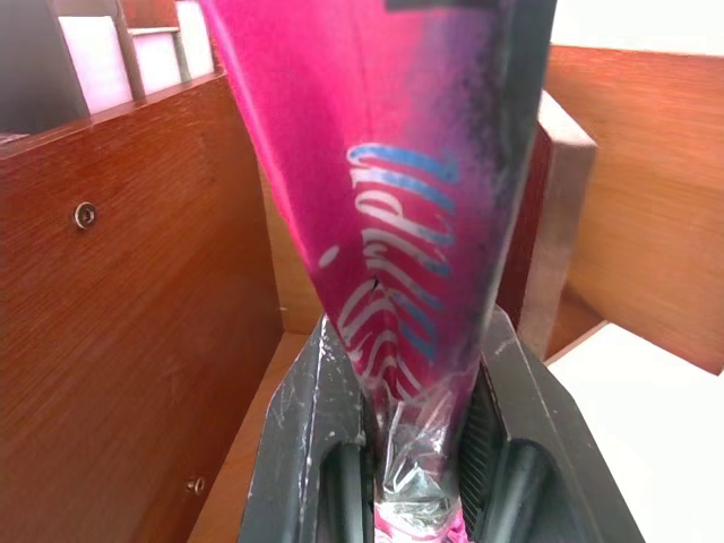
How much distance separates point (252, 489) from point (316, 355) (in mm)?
22

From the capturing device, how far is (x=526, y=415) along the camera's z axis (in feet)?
0.202

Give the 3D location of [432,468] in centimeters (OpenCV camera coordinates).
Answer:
(1.1, 2.9, 6.6)

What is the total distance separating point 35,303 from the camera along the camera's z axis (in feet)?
0.531

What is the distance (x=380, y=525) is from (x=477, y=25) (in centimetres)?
7.4

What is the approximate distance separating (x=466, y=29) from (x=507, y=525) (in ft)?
0.212

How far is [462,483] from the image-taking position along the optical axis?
7.1cm

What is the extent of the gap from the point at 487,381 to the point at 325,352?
2.6 cm

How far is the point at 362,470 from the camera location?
2.53 inches

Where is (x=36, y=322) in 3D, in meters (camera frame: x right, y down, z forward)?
(-0.121, 0.019, 0.163)

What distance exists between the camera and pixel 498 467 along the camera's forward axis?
0.201ft

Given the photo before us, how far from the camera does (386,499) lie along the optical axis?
7.0 cm

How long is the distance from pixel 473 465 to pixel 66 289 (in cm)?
17.4

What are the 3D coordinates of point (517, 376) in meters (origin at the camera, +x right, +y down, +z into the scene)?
(0.024, 0.016, 0.068)

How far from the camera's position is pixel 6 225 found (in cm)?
14.8

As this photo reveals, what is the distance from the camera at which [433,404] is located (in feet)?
0.197

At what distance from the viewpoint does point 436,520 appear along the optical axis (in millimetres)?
72
